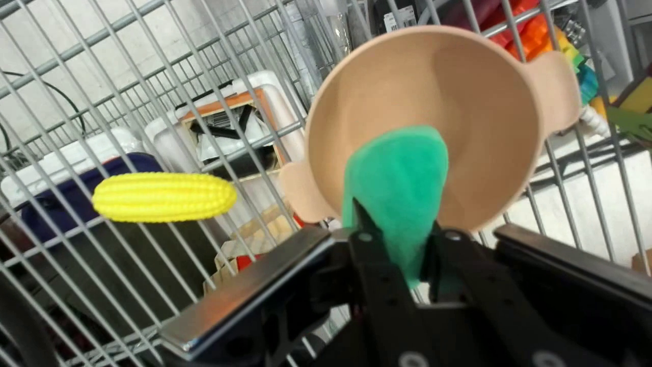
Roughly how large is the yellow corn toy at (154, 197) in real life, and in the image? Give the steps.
Real span ≈ 8.9 cm
Edges: (92, 197), (236, 197)
Apparent span = 236 − 92 = 144 px
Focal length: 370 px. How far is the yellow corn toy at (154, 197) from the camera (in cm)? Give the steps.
Distance = focal length × real span / apparent span = 370 × 8.9 / 144 = 22.9 cm
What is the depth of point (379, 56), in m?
0.205
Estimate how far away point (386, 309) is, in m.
0.088
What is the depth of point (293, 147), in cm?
69.3
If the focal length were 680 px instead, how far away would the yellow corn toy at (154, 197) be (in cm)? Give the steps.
Distance = focal length × real span / apparent span = 680 × 8.9 / 144 = 42.0 cm
